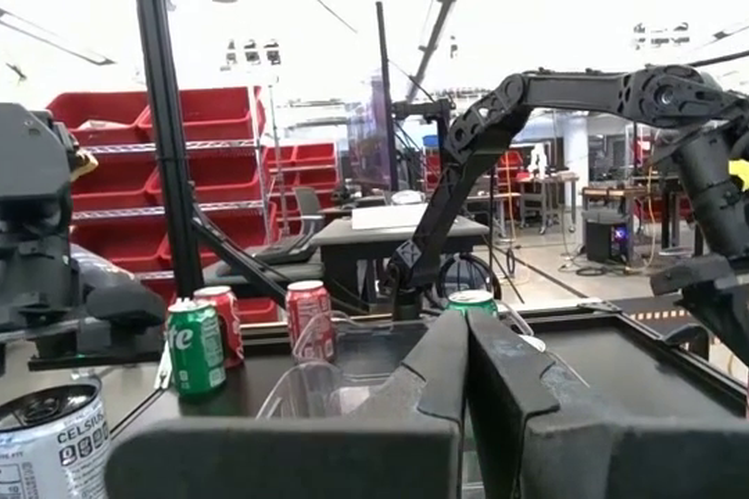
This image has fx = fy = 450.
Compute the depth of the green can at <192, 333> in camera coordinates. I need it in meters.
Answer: 0.613 m
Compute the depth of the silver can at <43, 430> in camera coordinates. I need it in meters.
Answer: 0.247 m
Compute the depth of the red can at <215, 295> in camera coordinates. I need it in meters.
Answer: 0.684 m
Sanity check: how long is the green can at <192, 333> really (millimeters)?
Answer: 135 mm
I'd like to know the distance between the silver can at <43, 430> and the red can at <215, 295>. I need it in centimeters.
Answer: 45.0 cm
